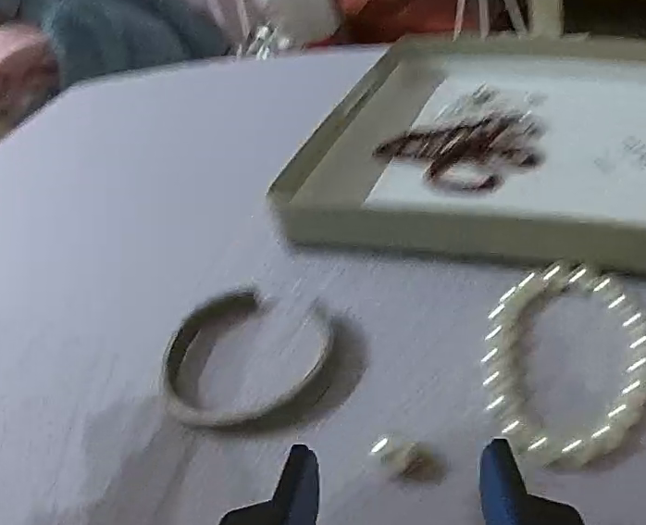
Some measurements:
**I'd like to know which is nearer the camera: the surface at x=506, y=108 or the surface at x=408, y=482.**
The nearer one is the surface at x=408, y=482.

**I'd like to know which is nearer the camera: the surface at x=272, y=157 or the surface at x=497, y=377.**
The nearer one is the surface at x=497, y=377.

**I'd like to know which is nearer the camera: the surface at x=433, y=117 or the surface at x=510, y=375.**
The nearer one is the surface at x=510, y=375.

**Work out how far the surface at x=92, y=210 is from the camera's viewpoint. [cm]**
It's 34.4 cm away.

